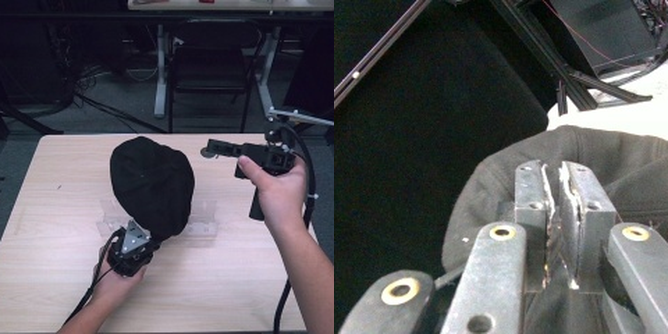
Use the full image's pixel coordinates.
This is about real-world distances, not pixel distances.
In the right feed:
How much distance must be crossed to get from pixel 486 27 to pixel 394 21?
0.433 metres

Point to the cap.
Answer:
(647, 181)

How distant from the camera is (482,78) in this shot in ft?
4.677

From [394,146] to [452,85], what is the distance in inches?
14.47

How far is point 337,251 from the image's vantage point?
1.119 meters

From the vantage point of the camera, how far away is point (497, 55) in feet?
4.757

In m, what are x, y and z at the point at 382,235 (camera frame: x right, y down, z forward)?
(-0.457, 0.267, 1.202)

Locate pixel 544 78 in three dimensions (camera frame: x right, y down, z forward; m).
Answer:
(0.248, -0.494, 1.675)

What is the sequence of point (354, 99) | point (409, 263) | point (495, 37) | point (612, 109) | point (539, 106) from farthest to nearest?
point (539, 106) > point (495, 37) > point (409, 263) > point (354, 99) > point (612, 109)

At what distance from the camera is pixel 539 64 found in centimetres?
163.2

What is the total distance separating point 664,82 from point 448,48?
1.099 m

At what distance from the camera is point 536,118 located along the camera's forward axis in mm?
1640

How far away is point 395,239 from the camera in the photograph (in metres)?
1.232

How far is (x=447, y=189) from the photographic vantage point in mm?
1349

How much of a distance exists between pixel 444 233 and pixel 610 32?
4.481 feet

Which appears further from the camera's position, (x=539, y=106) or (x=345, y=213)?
(x=539, y=106)

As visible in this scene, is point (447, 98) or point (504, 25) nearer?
point (447, 98)

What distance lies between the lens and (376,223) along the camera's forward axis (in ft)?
3.902
